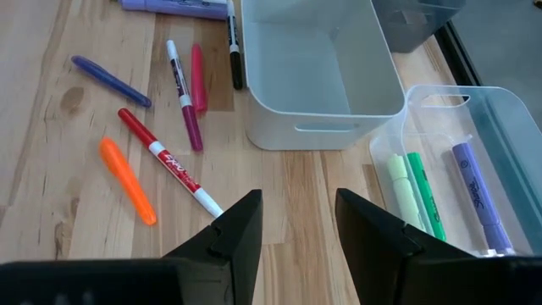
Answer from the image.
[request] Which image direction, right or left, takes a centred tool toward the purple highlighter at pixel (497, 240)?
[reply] Right
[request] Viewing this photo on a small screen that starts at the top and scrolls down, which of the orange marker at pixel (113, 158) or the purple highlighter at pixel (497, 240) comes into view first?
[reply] The orange marker
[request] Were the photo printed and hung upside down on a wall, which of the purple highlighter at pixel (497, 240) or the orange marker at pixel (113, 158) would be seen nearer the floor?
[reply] The orange marker
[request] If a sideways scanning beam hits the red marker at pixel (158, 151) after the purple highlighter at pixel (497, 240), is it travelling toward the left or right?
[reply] Left
